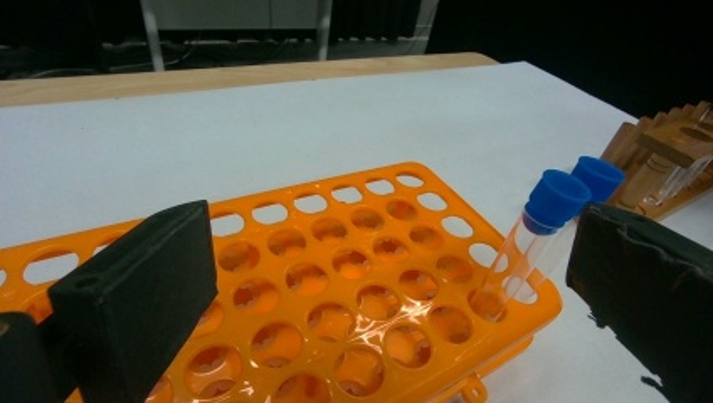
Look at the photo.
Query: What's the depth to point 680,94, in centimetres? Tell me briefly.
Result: The distance between the lens and point 680,94 is 83.7 centimetres.
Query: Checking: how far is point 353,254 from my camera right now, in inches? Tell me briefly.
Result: Point 353,254 is at a depth of 7.0 inches.
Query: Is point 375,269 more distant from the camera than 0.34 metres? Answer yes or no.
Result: No.
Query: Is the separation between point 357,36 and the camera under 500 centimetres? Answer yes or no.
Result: Yes.
